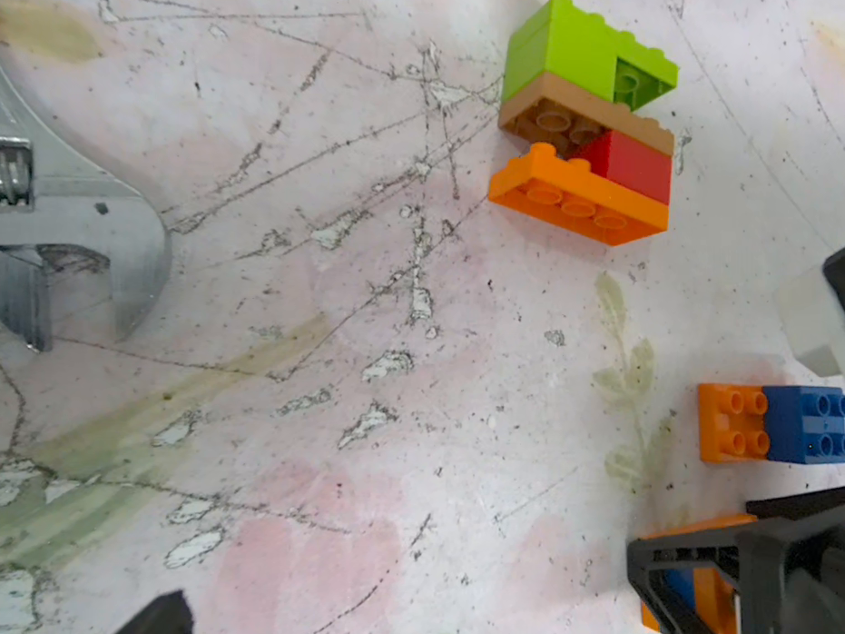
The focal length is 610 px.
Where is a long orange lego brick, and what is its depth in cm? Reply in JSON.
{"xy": [548, 189], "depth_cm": 22.0}
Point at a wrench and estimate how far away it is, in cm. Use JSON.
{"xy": [10, 193], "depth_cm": 15.1}
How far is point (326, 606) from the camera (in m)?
0.18
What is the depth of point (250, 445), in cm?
18.0
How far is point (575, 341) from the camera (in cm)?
24.5
